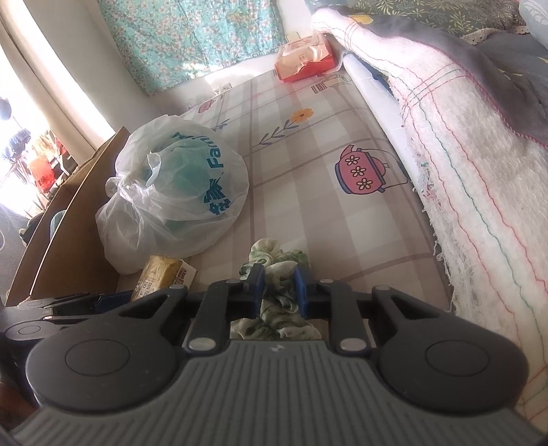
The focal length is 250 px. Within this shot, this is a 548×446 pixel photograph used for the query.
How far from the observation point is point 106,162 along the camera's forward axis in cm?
36.8

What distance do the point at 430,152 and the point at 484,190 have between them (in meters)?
0.062

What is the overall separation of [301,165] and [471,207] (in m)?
0.188

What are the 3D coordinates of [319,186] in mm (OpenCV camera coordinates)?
(40, -23, 247)

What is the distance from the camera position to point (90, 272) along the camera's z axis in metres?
0.278

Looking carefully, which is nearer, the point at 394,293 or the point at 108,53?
the point at 394,293

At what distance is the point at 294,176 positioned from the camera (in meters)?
0.274

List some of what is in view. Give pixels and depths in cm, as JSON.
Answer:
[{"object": "crumpled green-and-white fabric scrunchie", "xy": [274, 274], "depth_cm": 13.3}]

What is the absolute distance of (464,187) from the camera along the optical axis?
13.3cm

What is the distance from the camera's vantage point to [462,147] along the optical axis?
0.463 ft

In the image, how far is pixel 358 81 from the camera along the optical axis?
1.135 ft

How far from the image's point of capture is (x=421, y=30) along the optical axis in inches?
8.50

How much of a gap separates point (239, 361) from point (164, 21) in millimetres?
2126

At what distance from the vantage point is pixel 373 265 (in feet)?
0.565

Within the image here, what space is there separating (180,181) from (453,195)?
247 millimetres

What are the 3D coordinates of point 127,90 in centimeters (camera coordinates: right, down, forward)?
(-118.4, -94.1, 161.2)

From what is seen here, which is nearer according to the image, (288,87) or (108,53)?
(288,87)
